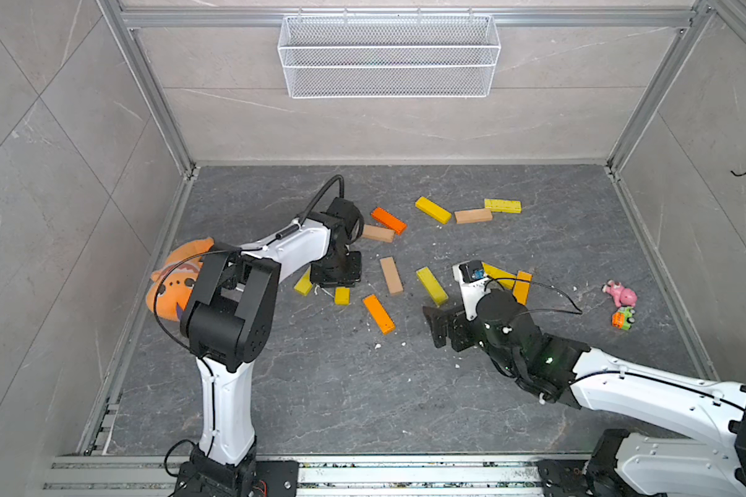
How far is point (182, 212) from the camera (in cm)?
115.2
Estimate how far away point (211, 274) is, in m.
0.554
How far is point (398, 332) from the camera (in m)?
0.924
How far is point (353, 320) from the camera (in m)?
0.943
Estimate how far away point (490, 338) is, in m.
0.650
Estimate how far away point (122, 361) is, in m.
0.941
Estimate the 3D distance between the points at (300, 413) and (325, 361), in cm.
10.5
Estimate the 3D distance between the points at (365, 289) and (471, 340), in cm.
31.7
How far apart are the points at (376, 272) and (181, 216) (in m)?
0.528
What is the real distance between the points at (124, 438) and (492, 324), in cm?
68.5
